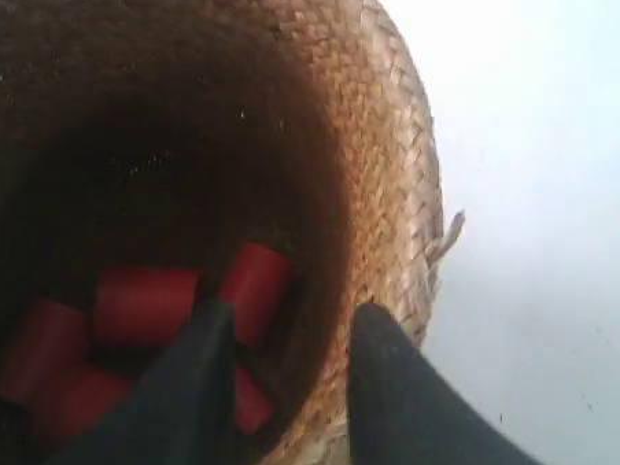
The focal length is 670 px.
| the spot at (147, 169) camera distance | 17.5 inches. |
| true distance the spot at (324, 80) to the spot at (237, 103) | 3.5 inches. |
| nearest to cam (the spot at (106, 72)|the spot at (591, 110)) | The spot at (106, 72). |
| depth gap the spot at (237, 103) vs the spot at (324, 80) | 3.0 inches. |
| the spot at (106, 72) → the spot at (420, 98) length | 8.0 inches. |
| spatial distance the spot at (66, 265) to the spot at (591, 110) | 15.6 inches. |
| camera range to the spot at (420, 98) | 8.8 inches. |
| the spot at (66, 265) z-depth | 16.5 inches. |
